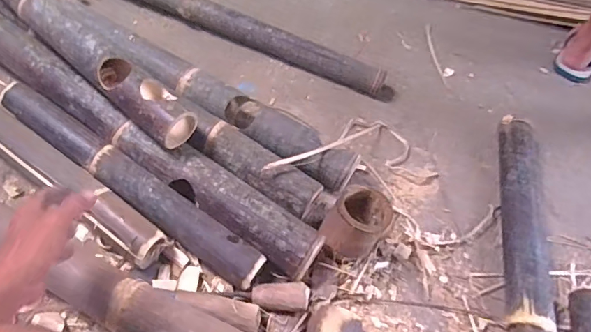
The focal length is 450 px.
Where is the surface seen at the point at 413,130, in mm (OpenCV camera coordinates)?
(246, -77, 1014)

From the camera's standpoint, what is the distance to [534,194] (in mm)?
889

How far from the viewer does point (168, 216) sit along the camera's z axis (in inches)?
27.64

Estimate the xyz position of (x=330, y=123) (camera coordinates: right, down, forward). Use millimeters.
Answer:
(68, -91, 969)

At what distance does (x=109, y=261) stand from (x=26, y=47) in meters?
0.477

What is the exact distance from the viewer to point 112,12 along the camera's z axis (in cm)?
105.0

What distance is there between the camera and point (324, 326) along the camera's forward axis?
0.671 m

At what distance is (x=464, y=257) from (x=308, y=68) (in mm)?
507

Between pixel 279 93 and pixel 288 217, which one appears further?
pixel 279 93

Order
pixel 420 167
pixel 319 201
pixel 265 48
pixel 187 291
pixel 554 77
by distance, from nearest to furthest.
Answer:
pixel 187 291, pixel 319 201, pixel 420 167, pixel 265 48, pixel 554 77

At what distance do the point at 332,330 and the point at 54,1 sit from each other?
77.3cm

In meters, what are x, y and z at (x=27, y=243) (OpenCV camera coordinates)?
(-0.251, 0.073, 0.392)

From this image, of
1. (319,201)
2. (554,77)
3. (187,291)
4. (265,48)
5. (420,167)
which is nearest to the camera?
(187,291)

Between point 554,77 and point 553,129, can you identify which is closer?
point 553,129

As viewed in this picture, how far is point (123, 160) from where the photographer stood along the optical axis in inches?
29.45

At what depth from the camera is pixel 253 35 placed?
103.4cm

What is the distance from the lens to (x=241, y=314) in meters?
0.656

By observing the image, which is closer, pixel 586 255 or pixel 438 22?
pixel 586 255

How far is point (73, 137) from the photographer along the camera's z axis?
74.1cm

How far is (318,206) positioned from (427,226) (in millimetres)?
200

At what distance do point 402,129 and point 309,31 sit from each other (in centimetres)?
36.9

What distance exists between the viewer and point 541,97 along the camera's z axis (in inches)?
45.93

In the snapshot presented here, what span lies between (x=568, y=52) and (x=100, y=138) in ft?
3.702
